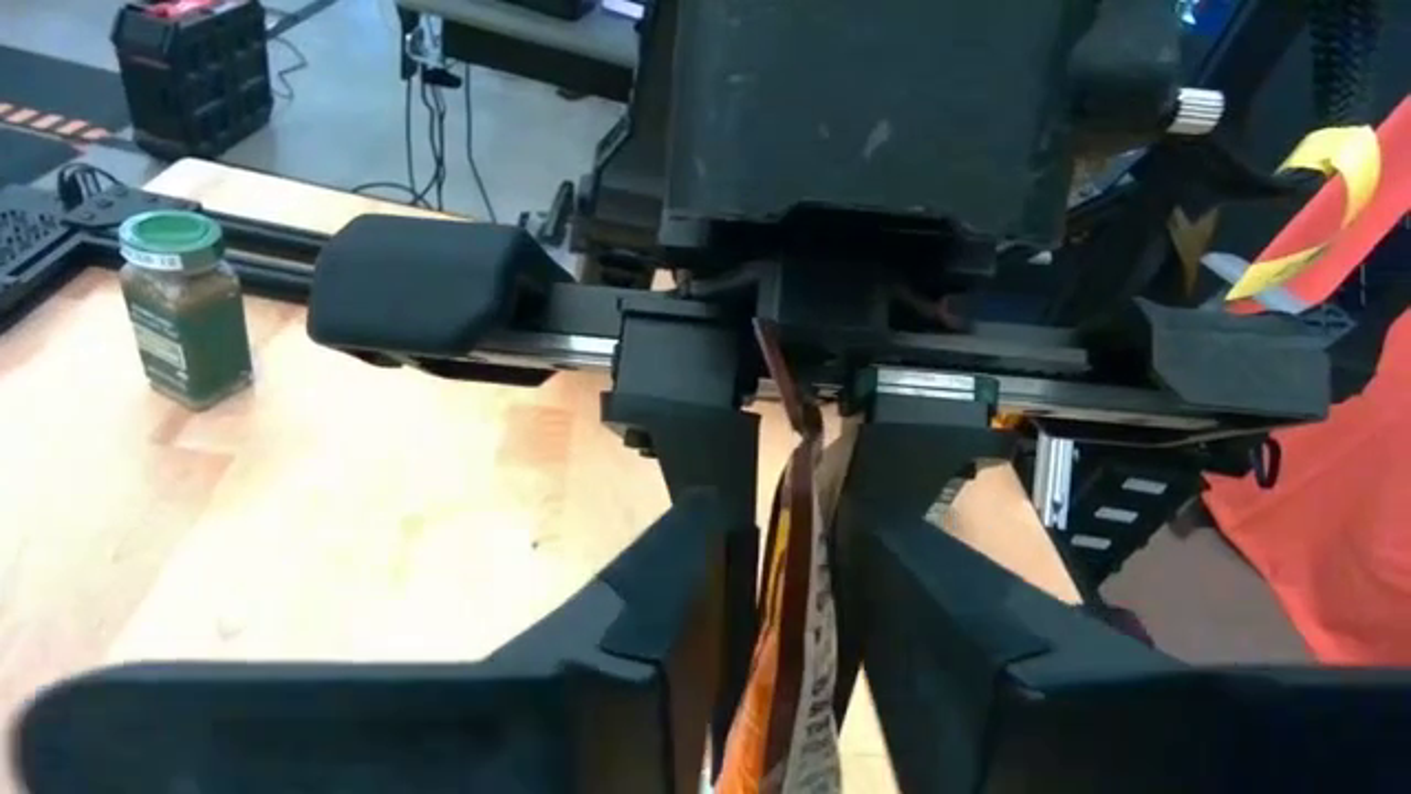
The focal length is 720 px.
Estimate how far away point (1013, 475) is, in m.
0.605
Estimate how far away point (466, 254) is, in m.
0.127
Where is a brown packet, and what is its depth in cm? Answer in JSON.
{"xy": [781, 742], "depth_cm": 10.8}
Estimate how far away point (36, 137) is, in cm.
195.0
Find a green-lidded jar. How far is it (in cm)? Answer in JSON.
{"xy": [179, 276], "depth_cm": 37.4}
